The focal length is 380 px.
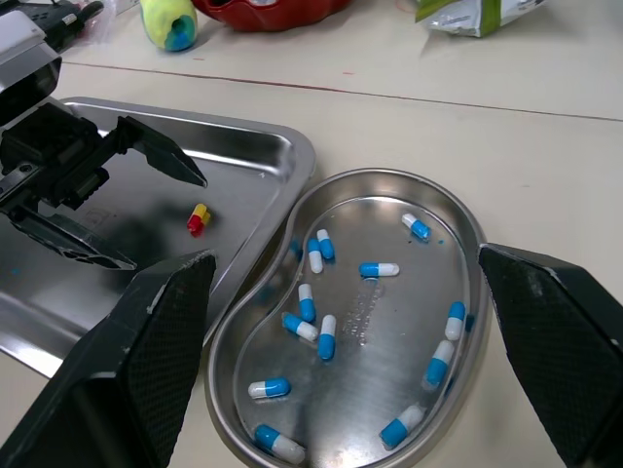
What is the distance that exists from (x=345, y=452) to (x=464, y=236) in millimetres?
124

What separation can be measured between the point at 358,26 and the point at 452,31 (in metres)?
0.112

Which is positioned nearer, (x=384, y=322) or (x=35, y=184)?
(x=384, y=322)

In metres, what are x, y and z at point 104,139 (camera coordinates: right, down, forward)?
(-0.142, -0.066, 0.257)

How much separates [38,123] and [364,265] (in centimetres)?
21.5

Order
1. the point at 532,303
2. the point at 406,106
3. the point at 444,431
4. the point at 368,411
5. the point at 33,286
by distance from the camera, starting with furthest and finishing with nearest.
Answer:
1. the point at 406,106
2. the point at 33,286
3. the point at 368,411
4. the point at 444,431
5. the point at 532,303

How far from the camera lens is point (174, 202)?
281 mm

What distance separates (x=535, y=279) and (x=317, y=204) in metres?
0.170

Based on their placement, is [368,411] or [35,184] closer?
[368,411]

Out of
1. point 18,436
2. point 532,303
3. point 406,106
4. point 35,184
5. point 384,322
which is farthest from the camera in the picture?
point 406,106

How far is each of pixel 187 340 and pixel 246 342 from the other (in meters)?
0.116

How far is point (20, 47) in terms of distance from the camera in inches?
7.16

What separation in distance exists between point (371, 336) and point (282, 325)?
46 millimetres

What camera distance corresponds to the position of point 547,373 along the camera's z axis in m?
0.073

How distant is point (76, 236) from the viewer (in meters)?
0.212

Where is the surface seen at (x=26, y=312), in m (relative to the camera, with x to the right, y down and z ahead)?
(-0.173, 0.046, 0.226)

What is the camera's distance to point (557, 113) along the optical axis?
27.6 centimetres

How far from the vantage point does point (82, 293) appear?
23.6cm

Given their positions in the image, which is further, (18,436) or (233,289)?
(233,289)

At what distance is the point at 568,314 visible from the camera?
67 millimetres

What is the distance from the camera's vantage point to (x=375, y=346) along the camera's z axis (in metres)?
0.187

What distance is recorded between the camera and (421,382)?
17.1cm

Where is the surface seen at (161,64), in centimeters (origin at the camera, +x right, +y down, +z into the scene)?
(-17.6, -19.8, 43.5)
